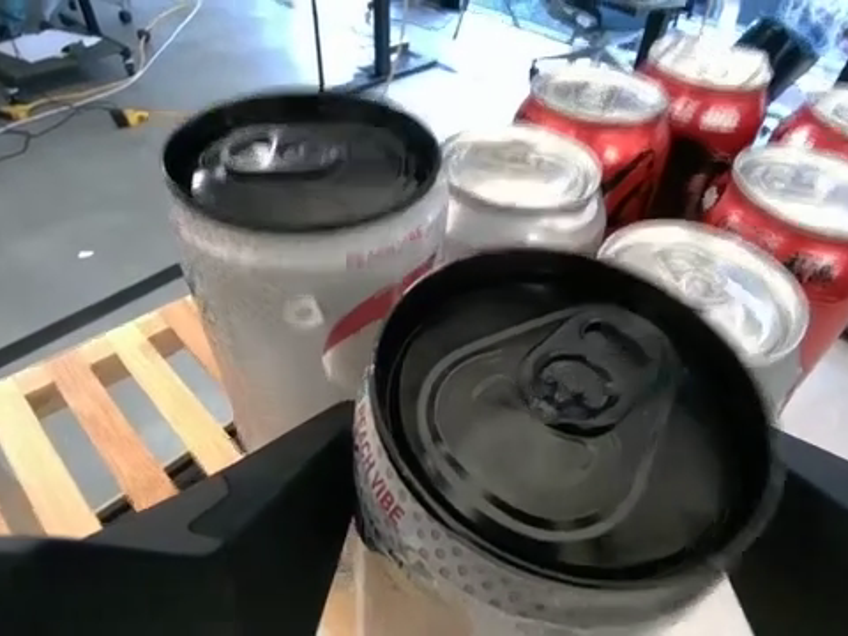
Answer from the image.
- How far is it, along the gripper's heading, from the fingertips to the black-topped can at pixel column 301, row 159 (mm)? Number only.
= 16
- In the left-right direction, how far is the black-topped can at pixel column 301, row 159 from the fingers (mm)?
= 41 left
